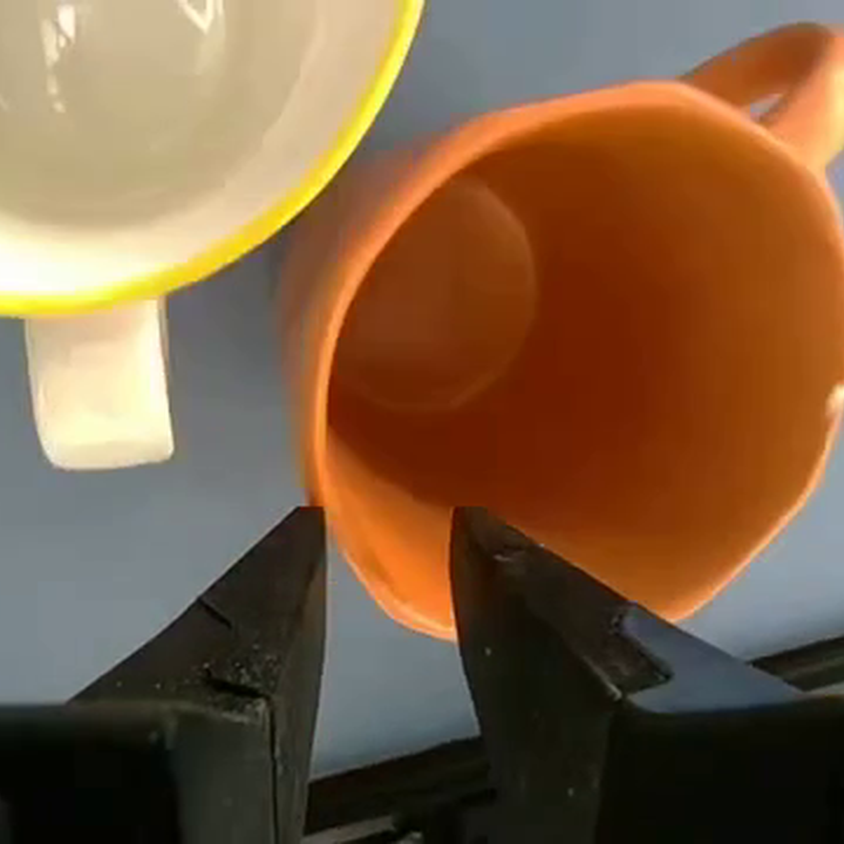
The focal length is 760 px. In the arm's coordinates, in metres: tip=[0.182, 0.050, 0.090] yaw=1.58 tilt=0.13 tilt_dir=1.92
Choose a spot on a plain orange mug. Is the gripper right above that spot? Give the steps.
Plain orange mug: pixel (584, 329)
Going straight down, the gripper lands at: (329, 381)
Error right in the image ~ 0.058 m
Error up in the image ~ 0.017 m
Image right, in the arm's axes = (cos(yaw), sin(yaw)) = (cos(1.58), sin(1.58)) = (-0.009, 1.000)
Image up, in the arm's axes = (-sin(yaw), cos(yaw)) = (-1.000, -0.009)
Move = error right * image right + error up * image up = 0.058 * (-0.009, 1.000) + 0.017 * (-1.000, -0.009) = (-0.018, 0.058) m
Target = tip + move = (0.182, 0.050) + (-0.018, 0.058) = (0.164, 0.108) m
Distance to move = sqrt((-0.018)**2 + 0.058**2) = 0.061 m
Lined up (within 0.02 m)? 0.061 >= 0.02, so no
